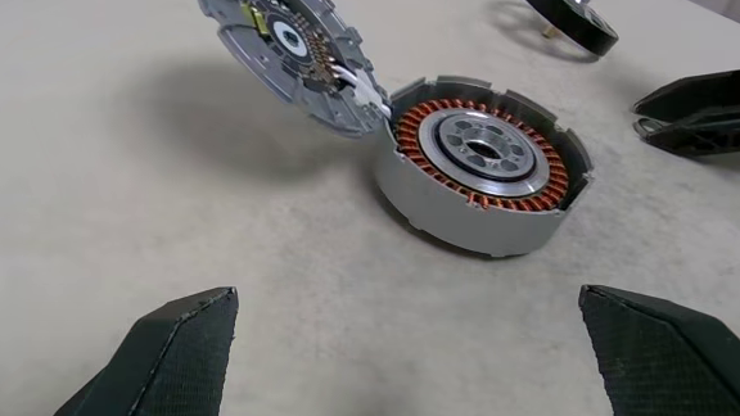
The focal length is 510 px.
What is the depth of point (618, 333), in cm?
8.9
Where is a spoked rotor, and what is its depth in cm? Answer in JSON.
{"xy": [488, 154], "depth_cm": 20.7}
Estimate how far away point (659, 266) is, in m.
0.211
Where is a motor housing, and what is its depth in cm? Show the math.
Position in the image: (281, 41)
Opposite edges: (199, 1), (562, 216)
Apparent size = √((562 - 199)² + (216 - 1)²) = 422 px
Physical size ≈ 14.6 cm
Distance from the camera = focal length · physical size / apparent size = 510 · 14.6 / 422 = 17.6 cm
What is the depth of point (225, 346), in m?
0.097
